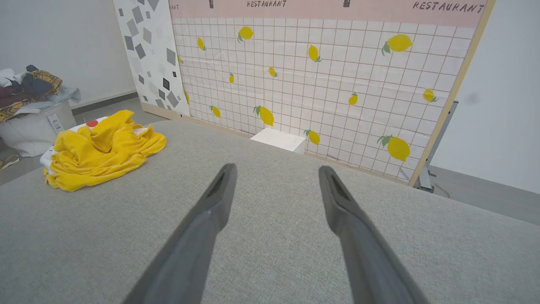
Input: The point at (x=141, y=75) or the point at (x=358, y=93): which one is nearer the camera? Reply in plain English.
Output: Between the point at (x=141, y=75) and the point at (x=358, y=93), the lens is nearest to the point at (x=358, y=93).
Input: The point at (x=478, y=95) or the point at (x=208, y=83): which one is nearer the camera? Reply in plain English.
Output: Between the point at (x=478, y=95) and the point at (x=208, y=83), the lens is nearest to the point at (x=478, y=95).
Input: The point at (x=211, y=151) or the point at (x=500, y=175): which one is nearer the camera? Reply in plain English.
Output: Between the point at (x=211, y=151) and the point at (x=500, y=175), the lens is nearest to the point at (x=211, y=151).
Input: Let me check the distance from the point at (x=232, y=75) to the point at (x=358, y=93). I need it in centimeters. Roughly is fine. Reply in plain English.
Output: The distance separating the point at (x=232, y=75) and the point at (x=358, y=93) is roughly 60 cm.
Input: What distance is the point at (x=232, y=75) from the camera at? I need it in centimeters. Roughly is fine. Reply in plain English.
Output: The point at (x=232, y=75) has a depth from the camera of 103 cm.
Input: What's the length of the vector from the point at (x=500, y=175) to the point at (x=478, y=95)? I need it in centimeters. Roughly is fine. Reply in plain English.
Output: The Euclidean distance from the point at (x=500, y=175) to the point at (x=478, y=95) measures 36 cm.
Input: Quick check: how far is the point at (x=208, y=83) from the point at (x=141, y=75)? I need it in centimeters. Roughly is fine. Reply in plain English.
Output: Straight-line distance, the point at (x=208, y=83) to the point at (x=141, y=75): 64 cm.
